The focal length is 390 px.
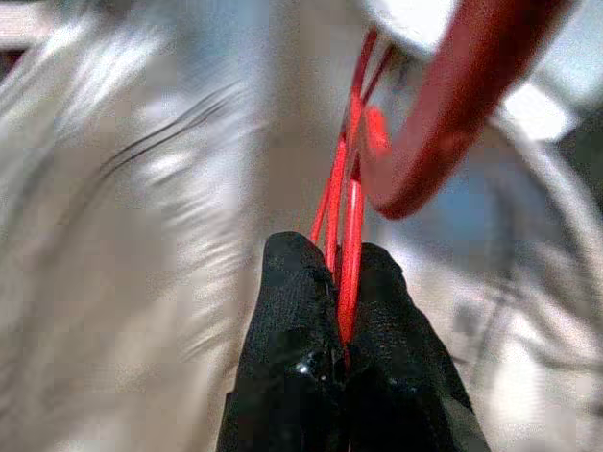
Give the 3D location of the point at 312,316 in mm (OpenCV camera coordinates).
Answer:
(2, 15, 63)

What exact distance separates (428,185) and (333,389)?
0.111 ft

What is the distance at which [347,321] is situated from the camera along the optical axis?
6.6 cm

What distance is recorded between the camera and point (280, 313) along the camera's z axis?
0.06m

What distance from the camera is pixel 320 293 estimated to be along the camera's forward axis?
0.221 feet

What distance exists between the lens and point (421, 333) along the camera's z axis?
0.214ft

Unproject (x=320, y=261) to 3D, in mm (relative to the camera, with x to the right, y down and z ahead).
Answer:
(4, 7, 78)

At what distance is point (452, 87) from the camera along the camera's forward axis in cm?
5.0

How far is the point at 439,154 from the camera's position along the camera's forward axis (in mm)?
55

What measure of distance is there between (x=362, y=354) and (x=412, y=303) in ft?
0.05

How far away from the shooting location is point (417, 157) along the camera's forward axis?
5.7 centimetres

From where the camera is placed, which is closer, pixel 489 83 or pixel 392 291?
pixel 489 83

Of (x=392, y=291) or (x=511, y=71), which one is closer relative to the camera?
(x=511, y=71)

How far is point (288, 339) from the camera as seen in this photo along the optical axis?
0.06 m

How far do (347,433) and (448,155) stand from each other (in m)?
0.04

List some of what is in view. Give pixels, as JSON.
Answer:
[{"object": "red hanger", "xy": [349, 201]}]
